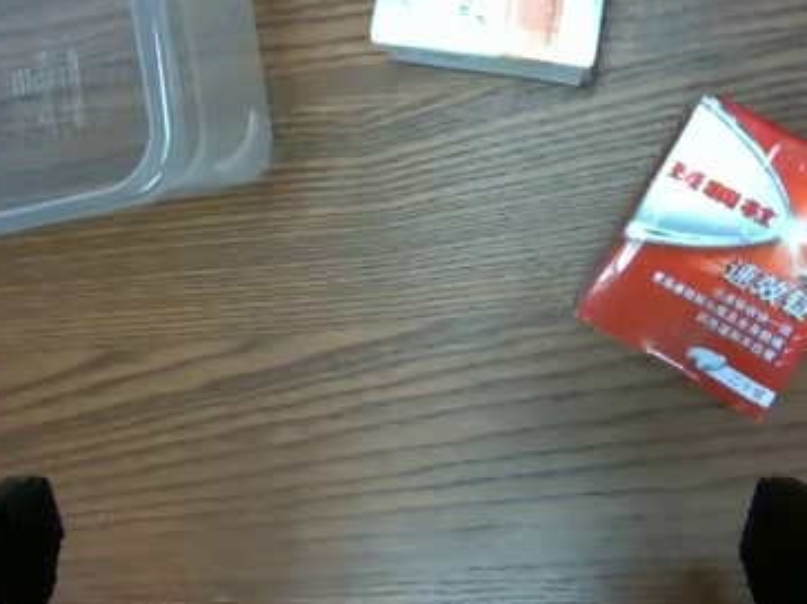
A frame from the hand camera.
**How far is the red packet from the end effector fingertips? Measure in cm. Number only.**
19.0

